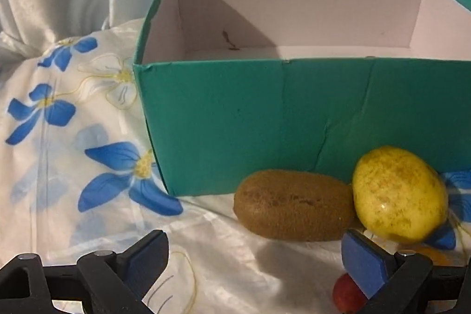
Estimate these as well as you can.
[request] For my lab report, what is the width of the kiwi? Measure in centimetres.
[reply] 4.2 cm
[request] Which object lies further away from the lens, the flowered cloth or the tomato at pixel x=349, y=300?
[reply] the flowered cloth
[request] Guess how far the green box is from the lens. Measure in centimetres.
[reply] 16.7 cm
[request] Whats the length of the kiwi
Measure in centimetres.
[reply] 7.3 cm
